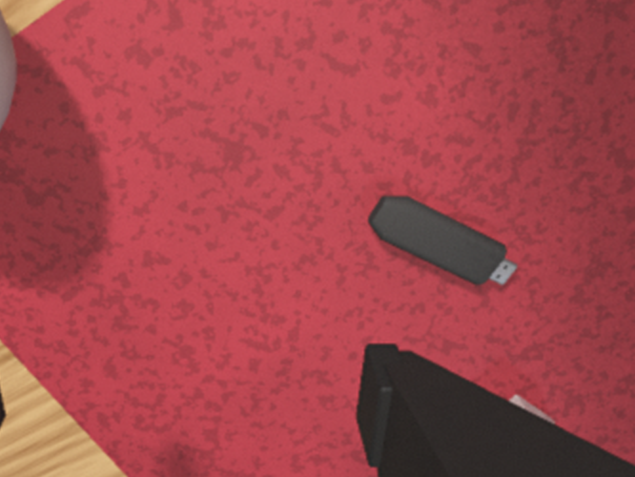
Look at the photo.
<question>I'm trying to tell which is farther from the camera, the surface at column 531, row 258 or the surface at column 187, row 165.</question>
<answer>the surface at column 531, row 258</answer>
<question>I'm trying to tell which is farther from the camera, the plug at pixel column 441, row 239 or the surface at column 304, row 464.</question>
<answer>the surface at column 304, row 464</answer>
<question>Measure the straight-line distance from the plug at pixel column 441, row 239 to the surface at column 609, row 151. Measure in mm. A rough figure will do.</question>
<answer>53 millimeters</answer>
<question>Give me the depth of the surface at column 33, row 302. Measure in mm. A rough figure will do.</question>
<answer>194 millimeters</answer>
